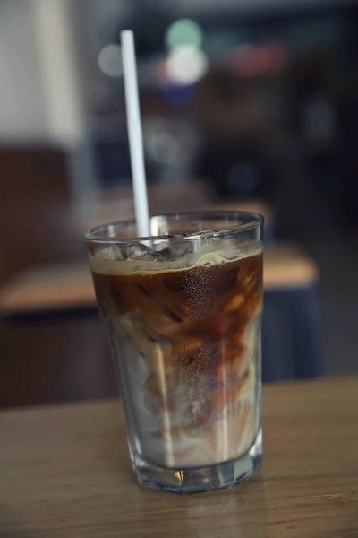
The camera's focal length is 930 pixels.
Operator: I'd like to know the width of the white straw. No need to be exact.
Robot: 6 mm.
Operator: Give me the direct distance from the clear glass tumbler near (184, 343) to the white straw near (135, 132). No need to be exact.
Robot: 108 mm.
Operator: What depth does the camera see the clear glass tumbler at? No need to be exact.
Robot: 433 mm.
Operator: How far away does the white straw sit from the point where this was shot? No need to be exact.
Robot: 458 mm.
